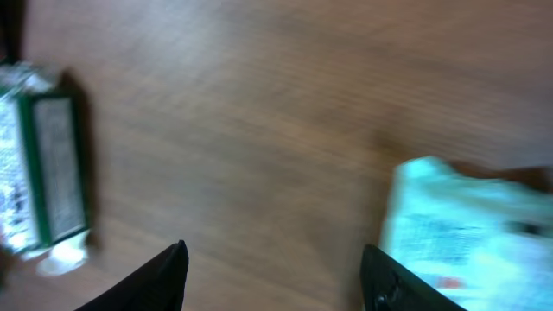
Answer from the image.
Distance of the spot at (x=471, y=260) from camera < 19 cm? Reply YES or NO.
YES
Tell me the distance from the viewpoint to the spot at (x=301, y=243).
15.4 cm
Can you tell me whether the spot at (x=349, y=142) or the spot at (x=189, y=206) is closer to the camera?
the spot at (x=349, y=142)
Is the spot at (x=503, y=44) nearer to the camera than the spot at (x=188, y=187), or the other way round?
the spot at (x=503, y=44)
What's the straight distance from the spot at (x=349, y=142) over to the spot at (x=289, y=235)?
6.1 cm
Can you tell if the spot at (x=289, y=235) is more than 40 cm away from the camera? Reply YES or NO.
NO
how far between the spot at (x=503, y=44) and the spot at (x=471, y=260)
8.9 cm
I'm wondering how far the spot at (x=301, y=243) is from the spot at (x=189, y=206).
6.8 cm
